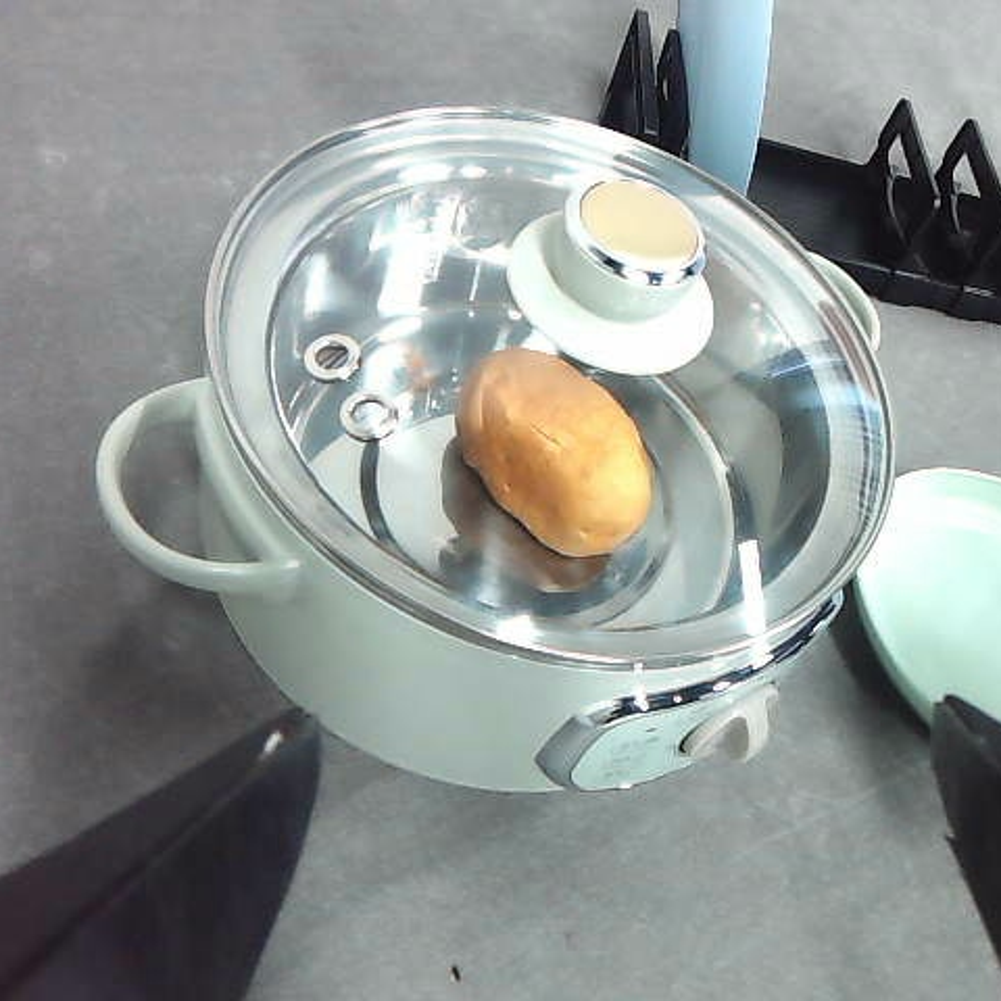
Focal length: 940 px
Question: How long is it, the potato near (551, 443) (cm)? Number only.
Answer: 9.0

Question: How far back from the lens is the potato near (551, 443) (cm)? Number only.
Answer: 35.9

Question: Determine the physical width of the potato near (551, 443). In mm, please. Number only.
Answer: 62

